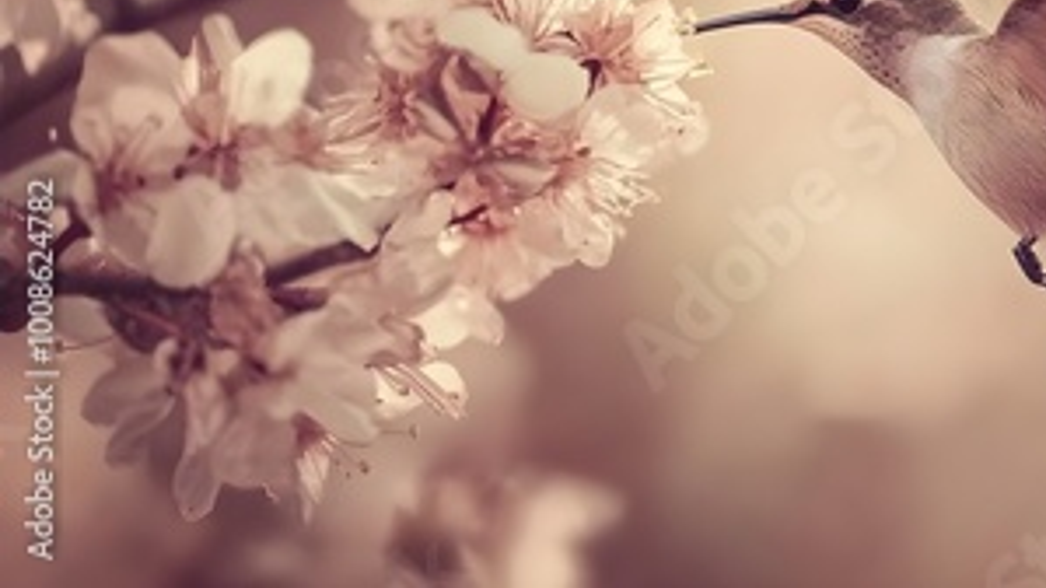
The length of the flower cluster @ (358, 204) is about 0.075 meters.
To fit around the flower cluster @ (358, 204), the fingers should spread 0.049 meters.
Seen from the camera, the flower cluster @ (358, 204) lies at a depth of 0.293 meters.
